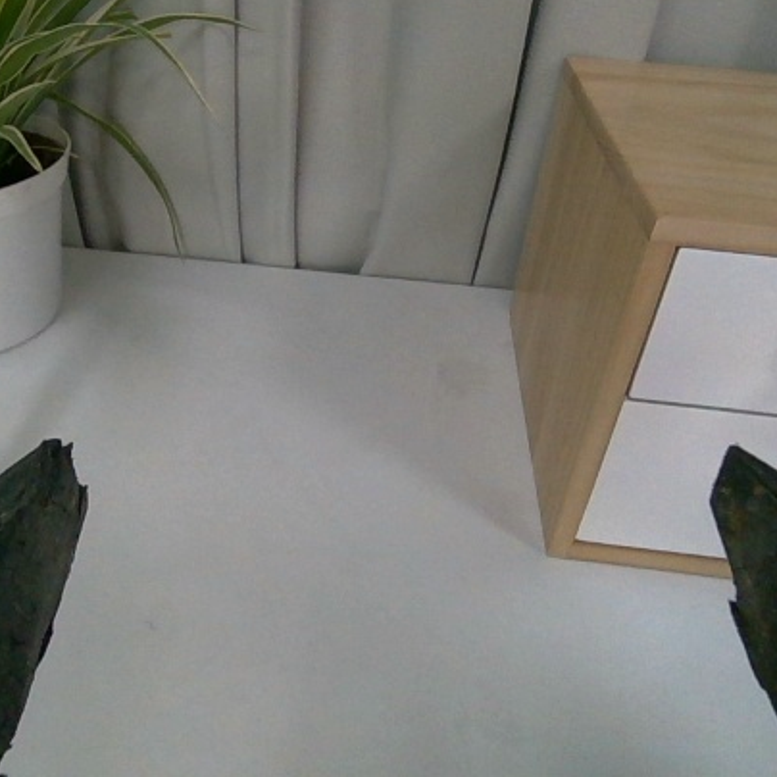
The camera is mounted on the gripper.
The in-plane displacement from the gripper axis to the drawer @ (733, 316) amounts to 6.7 inches right and 3.7 inches down.
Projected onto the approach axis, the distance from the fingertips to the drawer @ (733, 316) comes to 8.2 inches.
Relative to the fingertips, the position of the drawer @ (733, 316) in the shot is higher.
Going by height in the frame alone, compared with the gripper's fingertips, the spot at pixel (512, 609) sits lower.
